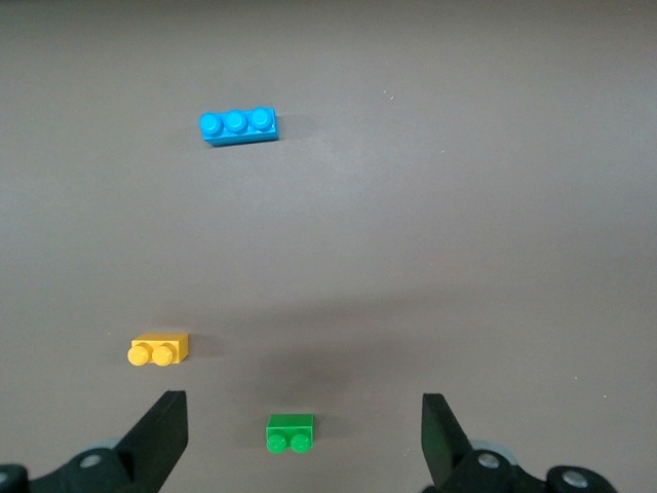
With left and right reversed by mistake, which of the green two-stud block at (288, 430) or the yellow block at (162, 349) would be picked as 'the one on the left'? -> The green two-stud block.
In a copy of this image mirrored top-to-bottom, is the green two-stud block at (288, 430) to the left or right of the yellow block at (162, 349)? -> Right.
Using screen coordinates where y increases downward, is the dy needed to move a cursor from the longer blue block at (236, 125) to the green two-stud block at (288, 430) positive or negative? -> Positive.
If the robot must leave behind whichever item appears nearer the bottom of the photo, which of the longer blue block at (236, 125) or the green two-stud block at (288, 430) does it take? -> The longer blue block.
